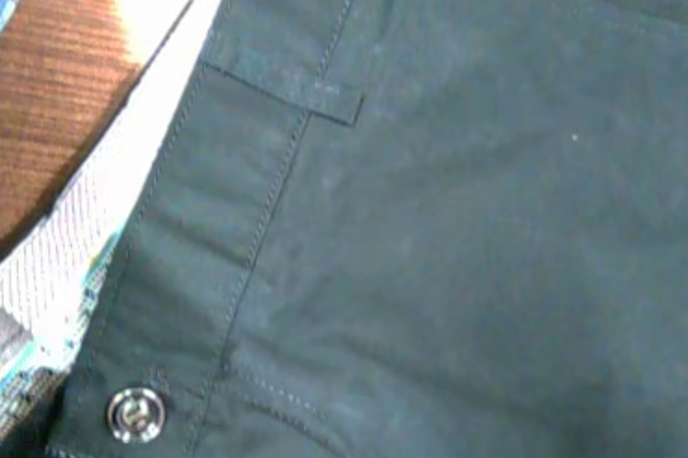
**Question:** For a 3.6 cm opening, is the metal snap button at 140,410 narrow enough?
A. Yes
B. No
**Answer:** A

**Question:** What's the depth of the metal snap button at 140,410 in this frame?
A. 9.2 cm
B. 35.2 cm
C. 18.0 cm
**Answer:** C

